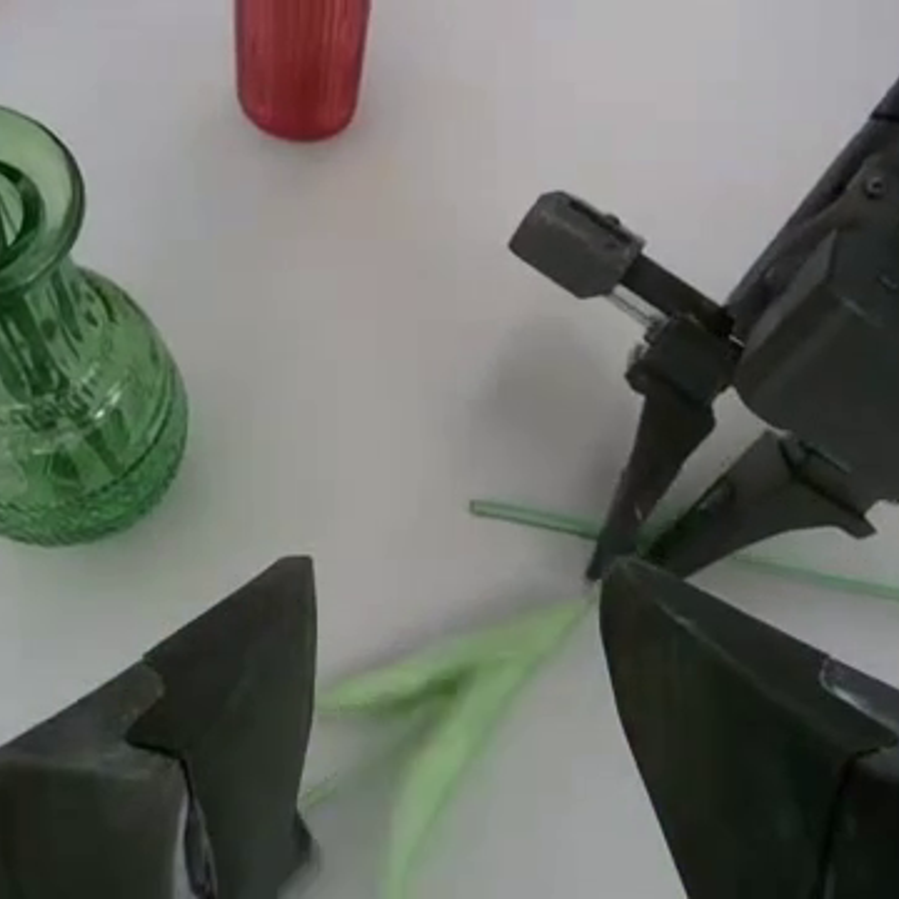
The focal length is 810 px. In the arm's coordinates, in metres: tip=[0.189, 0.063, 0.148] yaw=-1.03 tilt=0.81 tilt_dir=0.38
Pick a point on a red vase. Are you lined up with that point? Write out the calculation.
Red vase: pixel (285, 83)
Where the gripper would land if lowered straight down: (338, 738)
Offset right in the image ~ -0.031 m
Offset up in the image ~ 0.236 m
Image right, in the arm's axes = (cos(yaw), sin(yaw)) = (cos(-1.03), sin(-1.03)) = (0.515, -0.857)
Image up, in the arm's axes = (-sin(yaw), cos(yaw)) = (0.857, 0.515)
Move = offset right * image right + offset up * image up = -0.031 * (0.515, -0.857) + 0.236 * (0.857, 0.515) = (0.186, 0.148) m
Target = tip + move = (0.189, 0.063) + (0.186, 0.148) = (0.375, 0.211) m
Distance to move = sqrt(0.186**2 + 0.148**2) = 0.238 m
Lined up (within 0.02 m)? 0.238 >= 0.02, so no
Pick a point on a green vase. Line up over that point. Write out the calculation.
Green vase: pixel (36, 388)
Where the gripper would land if lowered straight down: (338, 738)
Offset right in the image ~ -0.080 m
Offset up in the image ~ 0.062 m
Image right, in the arm's axes = (cos(yaw), sin(yaw)) = (cos(-1.03), sin(-1.03)) = (0.515, -0.857)
Image up, in the arm's axes = (-sin(yaw), cos(yaw)) = (0.857, 0.515)
Move = offset right * image right + offset up * image up = -0.080 * (0.515, -0.857) + 0.062 * (0.857, 0.515) = (0.012, 0.100) m
Target = tip + move = (0.189, 0.063) + (0.012, 0.100) = (0.201, 0.163) m
Distance to move = sqrt(0.012**2 + 0.100**2) = 0.101 m
Lined up before the move (within 0.02 m)? 0.101 >= 0.02, so no
